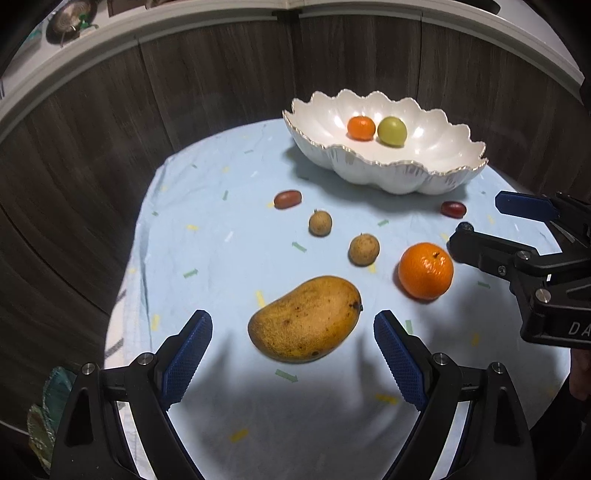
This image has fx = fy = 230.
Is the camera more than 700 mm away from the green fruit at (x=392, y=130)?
No

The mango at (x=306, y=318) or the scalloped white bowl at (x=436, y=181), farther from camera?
The scalloped white bowl

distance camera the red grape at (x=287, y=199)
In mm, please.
234 mm

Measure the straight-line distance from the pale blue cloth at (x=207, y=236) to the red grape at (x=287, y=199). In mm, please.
92 mm

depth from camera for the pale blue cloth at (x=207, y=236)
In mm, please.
221 mm

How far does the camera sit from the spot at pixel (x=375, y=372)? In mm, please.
130 mm

